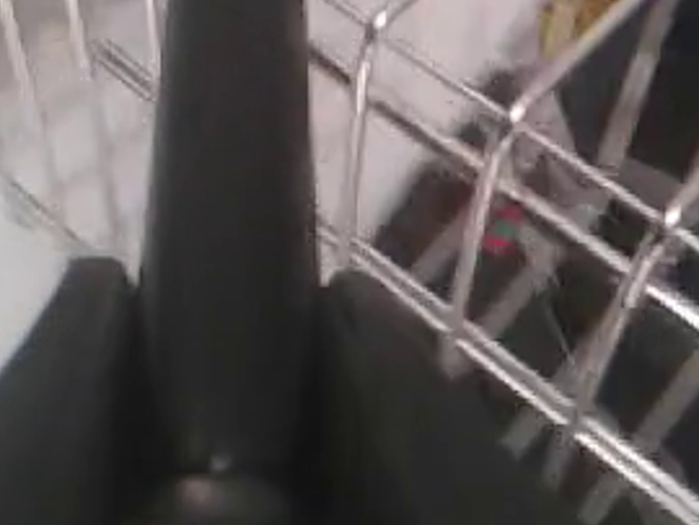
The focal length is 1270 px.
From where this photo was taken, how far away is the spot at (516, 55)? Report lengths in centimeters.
around 50.8 centimeters
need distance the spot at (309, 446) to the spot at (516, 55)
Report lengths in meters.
around 0.415 meters
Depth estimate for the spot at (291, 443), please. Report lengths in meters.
around 0.109 meters
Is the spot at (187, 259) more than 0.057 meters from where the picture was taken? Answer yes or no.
yes
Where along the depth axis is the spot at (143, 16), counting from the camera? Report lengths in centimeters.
around 34.9 centimeters
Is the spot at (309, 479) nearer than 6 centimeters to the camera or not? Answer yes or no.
no
